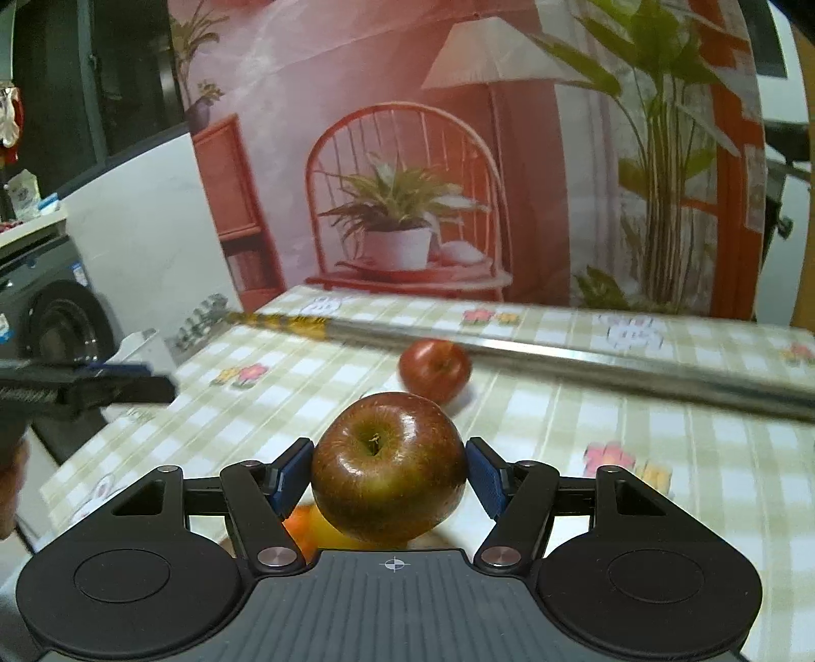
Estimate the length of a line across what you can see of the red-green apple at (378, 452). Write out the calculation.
Actual size ≈ 5.1 cm
Edge pixels: (352, 403), (422, 534)
Apparent size = √((422 − 352)² + (534 − 403)²) = 149 px
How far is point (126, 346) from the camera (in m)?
1.164
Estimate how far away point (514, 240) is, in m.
0.637
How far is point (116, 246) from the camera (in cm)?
119.1
